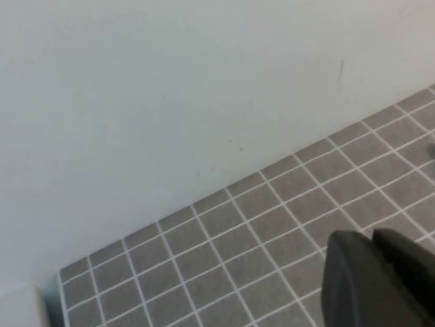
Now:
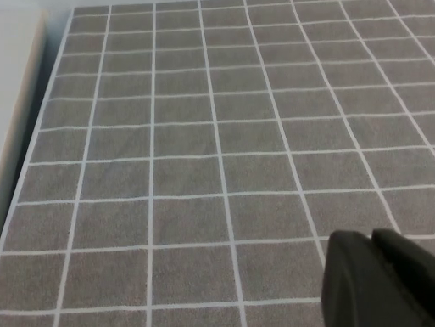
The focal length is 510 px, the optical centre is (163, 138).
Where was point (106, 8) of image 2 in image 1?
[85, 261]
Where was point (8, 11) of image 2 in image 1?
[5, 298]
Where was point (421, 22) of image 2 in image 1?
[338, 186]
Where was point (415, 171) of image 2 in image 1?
out of view
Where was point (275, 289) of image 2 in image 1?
out of view
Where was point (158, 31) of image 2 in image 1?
[136, 275]
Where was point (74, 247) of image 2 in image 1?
out of view
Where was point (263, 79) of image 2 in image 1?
[239, 307]
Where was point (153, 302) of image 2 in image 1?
out of view
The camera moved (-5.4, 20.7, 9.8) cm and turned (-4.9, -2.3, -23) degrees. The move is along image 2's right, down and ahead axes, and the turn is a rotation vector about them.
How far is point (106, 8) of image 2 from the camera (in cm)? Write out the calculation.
Match in image 1: (85, 261)
Lens distortion: small
Corrected for the turn = (85, 261) rotated by (4.9, 2.3, 23) degrees = (74, 181)
Disparity in y = 181 - 8 = 173 px
Pixels from centre = 181 - 138 = 43 px
Depth = (focal length * move down - pixels from centre * move ahead) / disparity = (510 * 20.7 - 43 * 9.8) / 173 = (10557 - 421.4) / 173 = 10135.6 / 173 = 58.6 cm
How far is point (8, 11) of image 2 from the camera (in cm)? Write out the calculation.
Match in image 1: (5, 298)
Lens distortion: small
Corrected for the turn = (5, 298) rotated by (4.9, 2.3, 23) degrees = (-11, 183)
Disparity in y = 183 - 11 = 172 px
Pixels from centre = 183 - 138 = 45 px
Depth = (focal length * move down - pixels from centre * move ahead) / disparity = (510 * 20.7 - 45 * 9.8) / 172 = (10557 - 441) / 172 = 10116 / 172 = 58.8 cm
